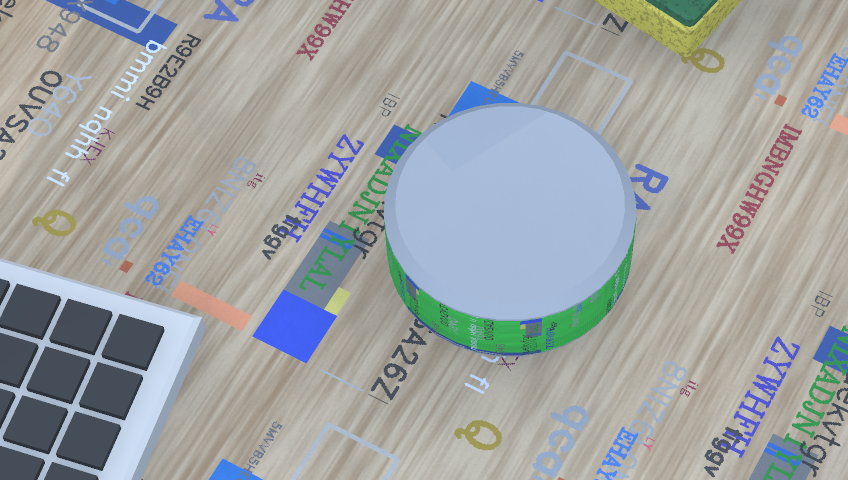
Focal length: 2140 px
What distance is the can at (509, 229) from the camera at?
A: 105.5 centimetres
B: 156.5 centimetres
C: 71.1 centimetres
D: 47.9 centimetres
C
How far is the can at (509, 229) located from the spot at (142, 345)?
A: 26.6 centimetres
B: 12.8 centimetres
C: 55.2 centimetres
B
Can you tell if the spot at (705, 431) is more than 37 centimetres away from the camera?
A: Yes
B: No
A
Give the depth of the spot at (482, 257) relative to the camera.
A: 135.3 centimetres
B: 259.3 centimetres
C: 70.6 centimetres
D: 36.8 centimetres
C
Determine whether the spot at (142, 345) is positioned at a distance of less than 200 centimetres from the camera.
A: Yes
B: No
A
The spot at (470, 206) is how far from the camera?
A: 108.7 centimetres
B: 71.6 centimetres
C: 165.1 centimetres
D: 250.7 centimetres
B
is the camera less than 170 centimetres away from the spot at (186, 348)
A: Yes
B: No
A
